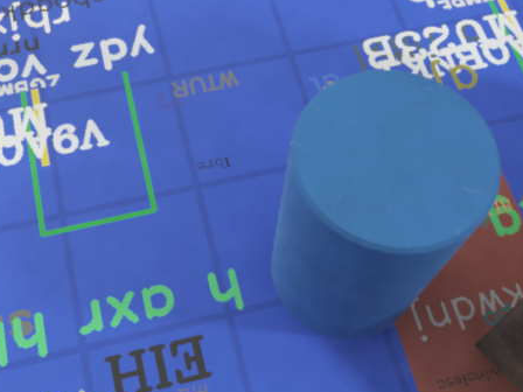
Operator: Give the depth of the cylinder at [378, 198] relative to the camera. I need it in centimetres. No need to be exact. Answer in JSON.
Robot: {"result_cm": 14}
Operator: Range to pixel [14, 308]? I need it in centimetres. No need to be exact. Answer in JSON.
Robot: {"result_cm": 20}
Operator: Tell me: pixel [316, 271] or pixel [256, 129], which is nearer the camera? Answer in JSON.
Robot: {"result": "pixel [316, 271]"}
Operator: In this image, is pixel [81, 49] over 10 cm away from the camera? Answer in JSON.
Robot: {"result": true}
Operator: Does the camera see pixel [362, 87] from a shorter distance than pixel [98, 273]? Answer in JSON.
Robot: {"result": true}
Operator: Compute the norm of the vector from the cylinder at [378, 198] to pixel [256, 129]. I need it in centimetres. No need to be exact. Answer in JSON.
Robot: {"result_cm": 10}
